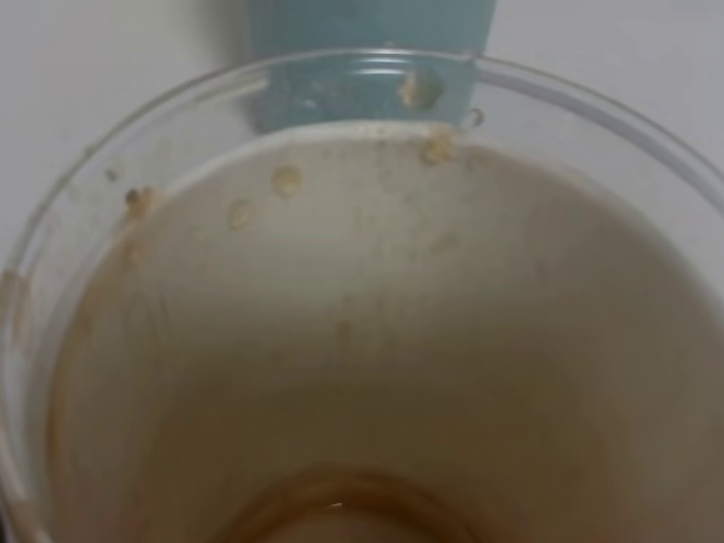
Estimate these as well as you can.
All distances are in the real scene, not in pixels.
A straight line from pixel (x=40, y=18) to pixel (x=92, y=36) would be 26 millimeters long.
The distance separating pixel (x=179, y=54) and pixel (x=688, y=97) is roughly 197 millimeters.
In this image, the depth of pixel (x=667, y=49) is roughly 319 millimeters.
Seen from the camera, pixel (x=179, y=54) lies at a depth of 298 millimeters.
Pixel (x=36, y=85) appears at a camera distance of 277 millimeters.
